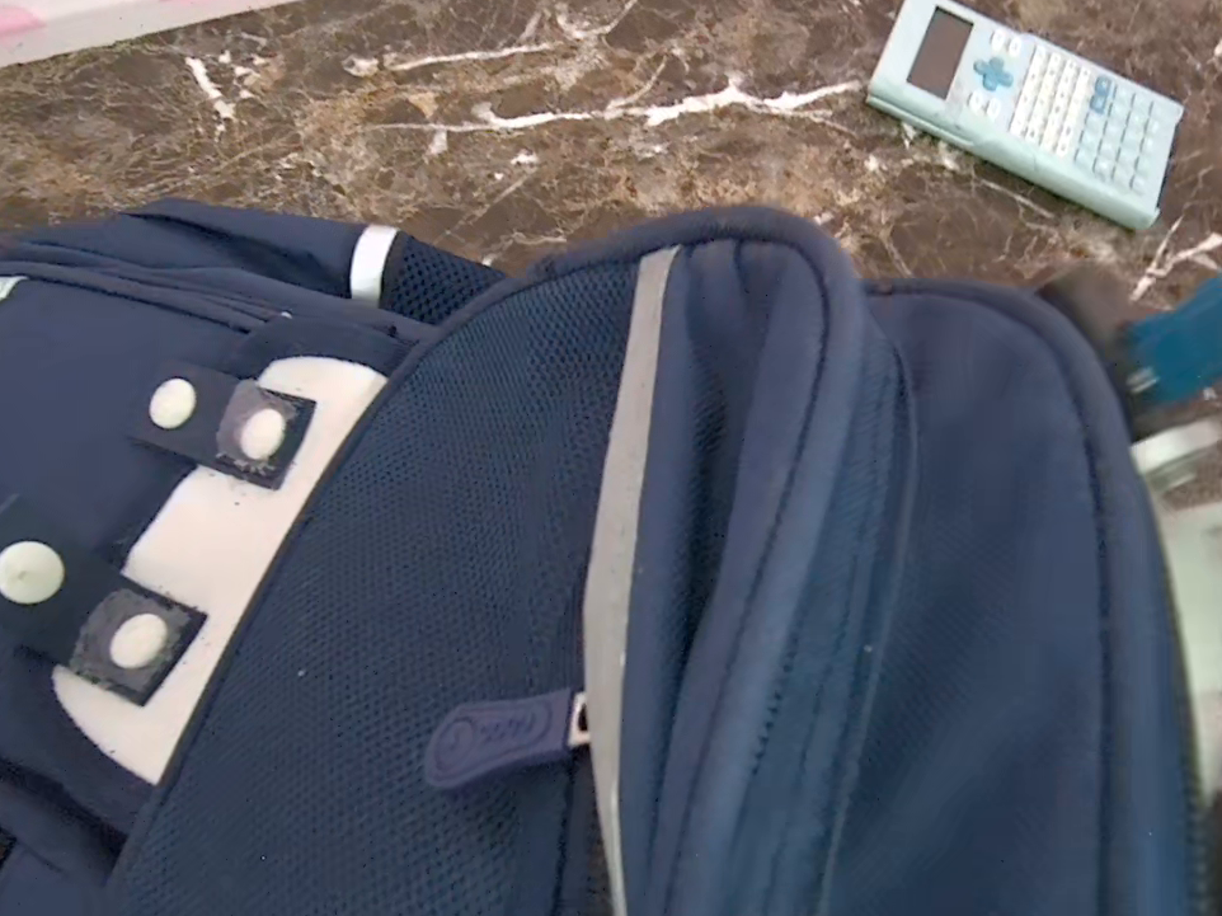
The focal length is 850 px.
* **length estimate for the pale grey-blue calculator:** 0.161 meters
